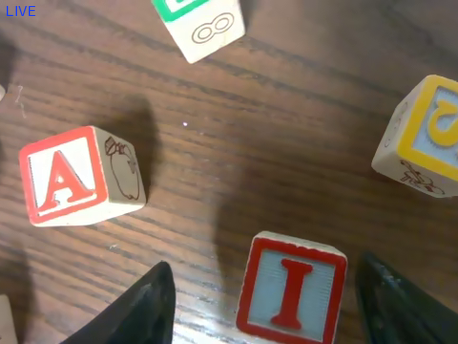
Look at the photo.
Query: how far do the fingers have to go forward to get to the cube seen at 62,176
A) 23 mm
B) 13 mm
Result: A) 23 mm
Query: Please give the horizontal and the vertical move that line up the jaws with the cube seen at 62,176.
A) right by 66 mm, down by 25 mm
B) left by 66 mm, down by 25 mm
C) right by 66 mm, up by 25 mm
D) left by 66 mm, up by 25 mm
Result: D) left by 66 mm, up by 25 mm
